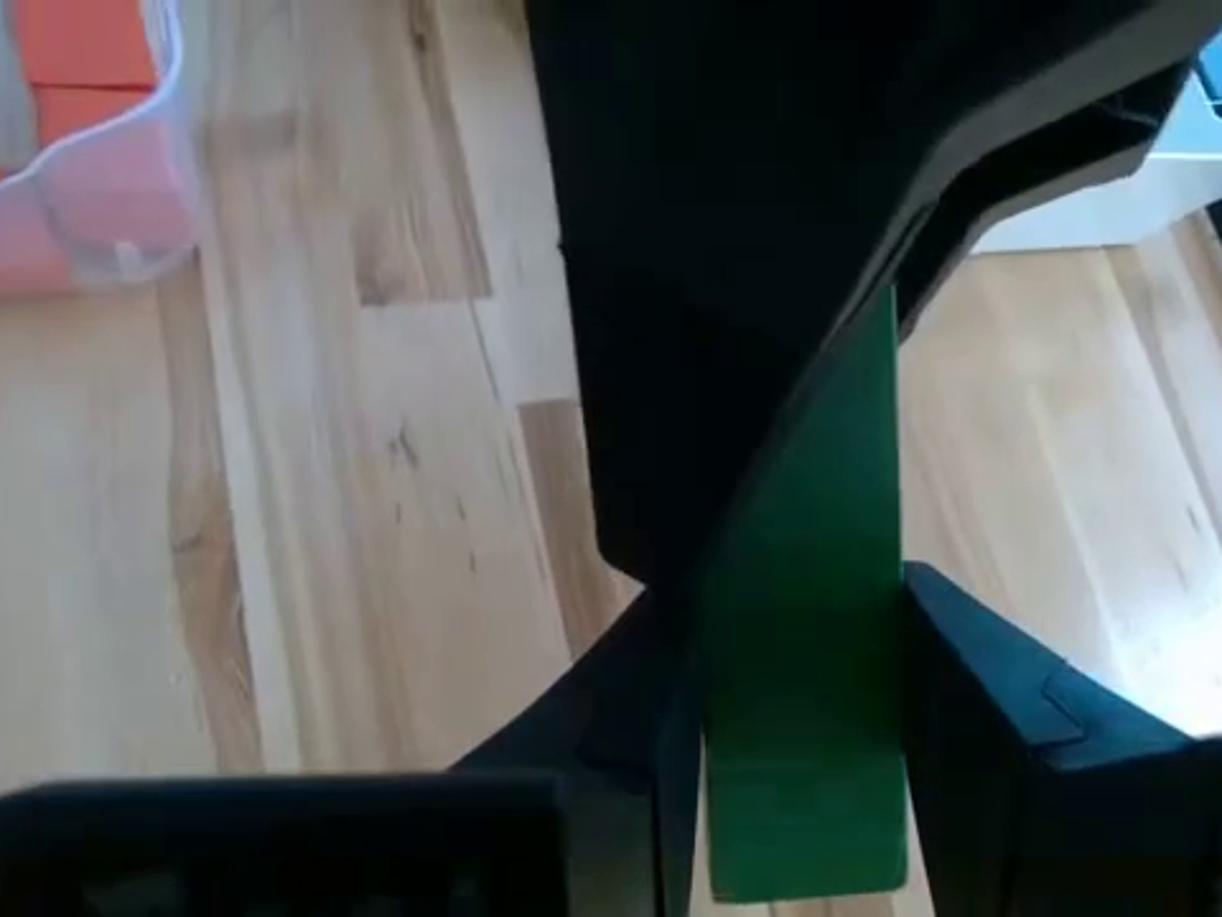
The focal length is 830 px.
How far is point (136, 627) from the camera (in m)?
0.22
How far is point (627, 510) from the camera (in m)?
0.09
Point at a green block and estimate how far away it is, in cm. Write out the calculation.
Location: (800, 587)
Endpoints: (698, 602), (897, 598)
Apparent size = √((897 − 698)² + (602 − 598)²) = 199 px
Real size ≈ 2.3 cm
Distance = focal length × real size ÷ apparent size = 830 × 2.3 ÷ 199 = 9.6 cm
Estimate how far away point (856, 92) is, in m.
0.07
